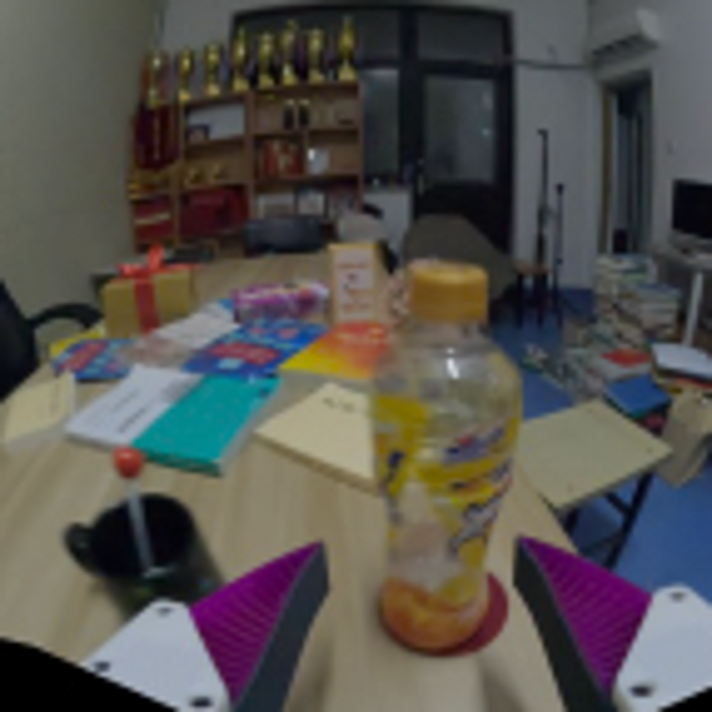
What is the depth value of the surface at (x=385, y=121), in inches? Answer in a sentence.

The surface at (x=385, y=121) sits 116.4 inches from the camera.

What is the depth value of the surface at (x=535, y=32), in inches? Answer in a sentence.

The surface at (x=535, y=32) sits 101.3 inches from the camera.

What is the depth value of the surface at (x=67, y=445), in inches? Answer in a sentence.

The surface at (x=67, y=445) sits 18.3 inches from the camera.

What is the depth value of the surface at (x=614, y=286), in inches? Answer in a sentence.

The surface at (x=614, y=286) sits 77.1 inches from the camera.

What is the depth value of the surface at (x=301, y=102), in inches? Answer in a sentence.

The surface at (x=301, y=102) sits 107.8 inches from the camera.

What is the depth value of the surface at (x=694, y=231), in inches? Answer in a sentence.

The surface at (x=694, y=231) sits 72.0 inches from the camera.

